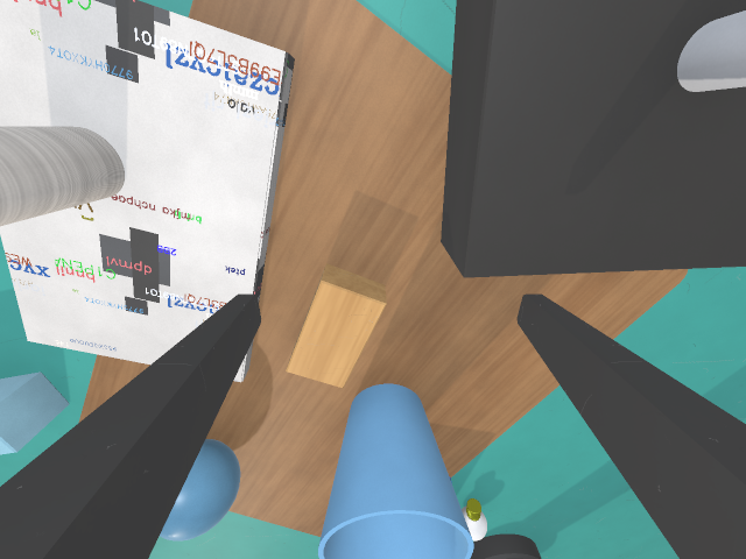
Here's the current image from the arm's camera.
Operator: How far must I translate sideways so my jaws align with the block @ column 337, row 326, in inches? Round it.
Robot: left by 1 in
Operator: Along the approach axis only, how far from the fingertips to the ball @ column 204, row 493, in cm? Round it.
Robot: around 3 cm
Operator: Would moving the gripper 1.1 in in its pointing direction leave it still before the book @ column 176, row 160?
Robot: yes
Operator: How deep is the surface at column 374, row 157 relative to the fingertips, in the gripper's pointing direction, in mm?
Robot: around 76 mm
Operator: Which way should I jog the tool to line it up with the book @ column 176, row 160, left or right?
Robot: left
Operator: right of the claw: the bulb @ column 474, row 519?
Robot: yes
